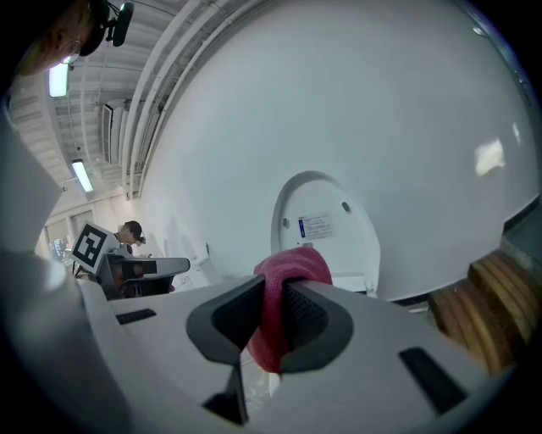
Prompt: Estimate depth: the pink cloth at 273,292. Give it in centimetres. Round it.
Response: 9 centimetres, roughly.

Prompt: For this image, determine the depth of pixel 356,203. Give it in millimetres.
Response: 435 millimetres from the camera.

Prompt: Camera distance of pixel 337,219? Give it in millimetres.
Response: 476 millimetres from the camera.

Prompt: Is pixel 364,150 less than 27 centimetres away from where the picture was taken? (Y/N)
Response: N

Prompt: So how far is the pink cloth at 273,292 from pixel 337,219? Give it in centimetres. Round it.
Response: Looks like 46 centimetres.

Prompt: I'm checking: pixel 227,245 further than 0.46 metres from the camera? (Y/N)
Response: Y

